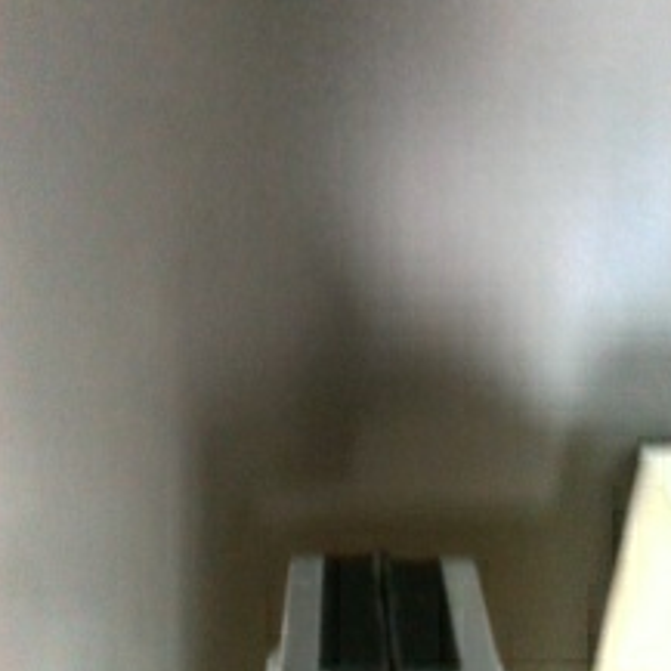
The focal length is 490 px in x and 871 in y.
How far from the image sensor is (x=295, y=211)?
0.088 m

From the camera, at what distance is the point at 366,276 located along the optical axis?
92 millimetres

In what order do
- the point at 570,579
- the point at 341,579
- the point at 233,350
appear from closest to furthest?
the point at 341,579 < the point at 233,350 < the point at 570,579

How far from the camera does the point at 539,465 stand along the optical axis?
0.351ft

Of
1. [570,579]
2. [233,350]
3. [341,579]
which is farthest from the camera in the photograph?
[570,579]

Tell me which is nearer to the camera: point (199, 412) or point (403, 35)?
point (403, 35)

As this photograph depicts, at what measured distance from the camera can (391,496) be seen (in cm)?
10.8

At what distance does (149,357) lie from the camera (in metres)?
0.095

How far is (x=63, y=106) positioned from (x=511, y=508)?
0.099 m

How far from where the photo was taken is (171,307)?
9.2 cm

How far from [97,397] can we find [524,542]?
94 millimetres

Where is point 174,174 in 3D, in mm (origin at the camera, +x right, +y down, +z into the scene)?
(-28, -16, 85)

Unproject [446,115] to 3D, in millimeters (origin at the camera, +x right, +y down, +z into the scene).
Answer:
(19, -21, 84)

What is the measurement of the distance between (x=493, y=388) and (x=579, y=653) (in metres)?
0.055

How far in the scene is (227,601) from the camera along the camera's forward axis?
0.376 ft

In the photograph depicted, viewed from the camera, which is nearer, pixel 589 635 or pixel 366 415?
pixel 366 415

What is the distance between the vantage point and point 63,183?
0.085 m

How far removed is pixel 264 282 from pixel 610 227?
2.57 inches

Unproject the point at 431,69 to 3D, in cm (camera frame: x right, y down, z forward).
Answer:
(1.6, -2.5, 8.1)

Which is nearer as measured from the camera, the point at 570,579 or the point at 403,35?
the point at 403,35

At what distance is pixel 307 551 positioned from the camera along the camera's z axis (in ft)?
0.365

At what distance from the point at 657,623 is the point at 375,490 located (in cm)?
6.1
